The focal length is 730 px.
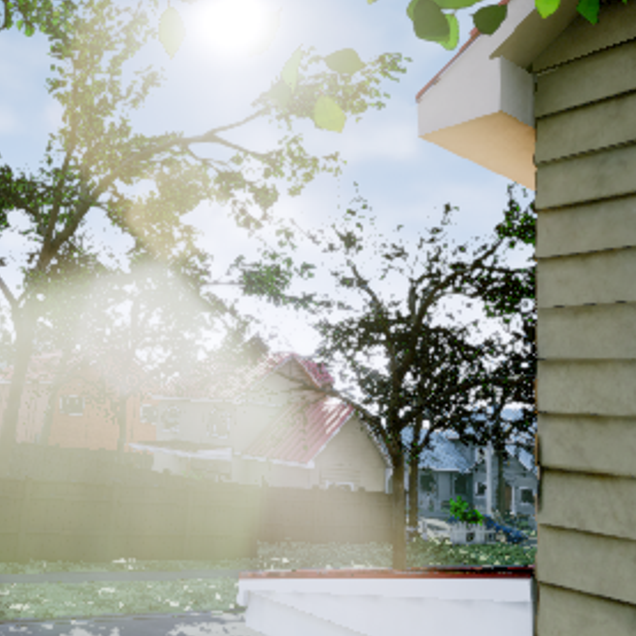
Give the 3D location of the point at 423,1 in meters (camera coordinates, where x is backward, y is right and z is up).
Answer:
(-2.47, 0.32, 1.05)

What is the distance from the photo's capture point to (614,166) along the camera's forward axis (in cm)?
376

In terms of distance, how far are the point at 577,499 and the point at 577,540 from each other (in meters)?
0.17

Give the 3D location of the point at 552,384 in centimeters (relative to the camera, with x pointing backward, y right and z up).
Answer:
(-380, 104, -30)

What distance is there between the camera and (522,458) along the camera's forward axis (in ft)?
227

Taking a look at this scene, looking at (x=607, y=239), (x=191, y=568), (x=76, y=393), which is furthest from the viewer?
(x=76, y=393)

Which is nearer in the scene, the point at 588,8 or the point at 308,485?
the point at 588,8

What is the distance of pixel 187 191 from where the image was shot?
42.5 meters

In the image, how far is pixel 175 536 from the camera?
83.0 feet

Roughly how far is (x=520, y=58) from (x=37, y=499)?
21278mm

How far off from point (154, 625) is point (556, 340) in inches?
644

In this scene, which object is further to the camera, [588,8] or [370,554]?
[370,554]

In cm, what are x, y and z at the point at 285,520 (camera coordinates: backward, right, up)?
(-3304, -177, -869)

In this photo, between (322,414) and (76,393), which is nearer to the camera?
(322,414)

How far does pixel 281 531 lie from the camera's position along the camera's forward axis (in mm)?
32804

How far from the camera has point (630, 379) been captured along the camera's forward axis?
11.7ft

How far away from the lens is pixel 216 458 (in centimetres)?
4168

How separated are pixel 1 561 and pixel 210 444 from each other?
2339 centimetres

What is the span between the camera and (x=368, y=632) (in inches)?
169

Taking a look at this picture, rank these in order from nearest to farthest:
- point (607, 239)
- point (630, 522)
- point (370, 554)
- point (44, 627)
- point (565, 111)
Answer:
point (630, 522)
point (607, 239)
point (565, 111)
point (44, 627)
point (370, 554)

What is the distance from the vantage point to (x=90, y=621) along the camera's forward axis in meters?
17.1

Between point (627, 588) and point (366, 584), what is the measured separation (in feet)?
4.55

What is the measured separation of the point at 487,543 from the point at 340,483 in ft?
28.2
